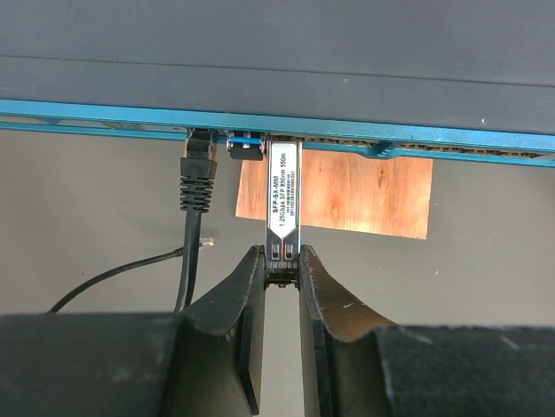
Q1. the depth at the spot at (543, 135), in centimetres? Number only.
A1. 11.3

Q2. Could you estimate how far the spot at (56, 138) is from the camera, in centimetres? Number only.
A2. 42.9

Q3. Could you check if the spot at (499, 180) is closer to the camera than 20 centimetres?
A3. nope

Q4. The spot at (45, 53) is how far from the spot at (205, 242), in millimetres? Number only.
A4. 303

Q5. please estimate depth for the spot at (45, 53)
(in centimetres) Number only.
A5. 12.4

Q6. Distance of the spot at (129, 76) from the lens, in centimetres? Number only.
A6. 12.2

